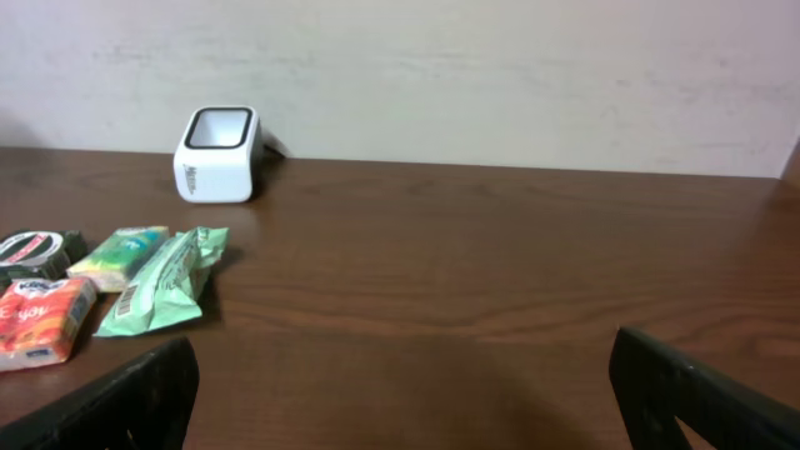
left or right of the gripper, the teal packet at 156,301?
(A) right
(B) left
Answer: B
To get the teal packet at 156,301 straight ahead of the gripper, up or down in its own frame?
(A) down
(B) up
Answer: A
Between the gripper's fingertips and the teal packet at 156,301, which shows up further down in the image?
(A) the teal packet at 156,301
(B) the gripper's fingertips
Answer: B
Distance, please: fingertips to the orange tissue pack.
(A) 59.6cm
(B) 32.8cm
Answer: B
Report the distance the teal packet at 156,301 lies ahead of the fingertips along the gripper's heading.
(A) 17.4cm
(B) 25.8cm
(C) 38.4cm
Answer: A
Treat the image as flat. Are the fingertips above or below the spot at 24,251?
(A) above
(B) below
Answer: B
